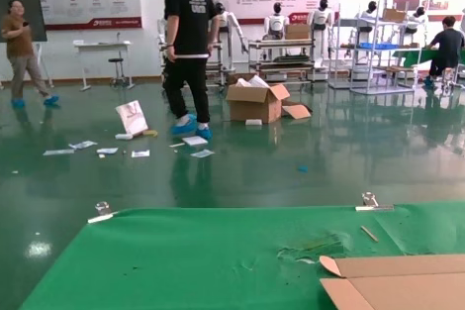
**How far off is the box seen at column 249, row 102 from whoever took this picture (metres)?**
4.046 metres

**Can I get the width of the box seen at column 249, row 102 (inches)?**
12.8 inches

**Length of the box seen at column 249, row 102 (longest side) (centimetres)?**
54.6 centimetres

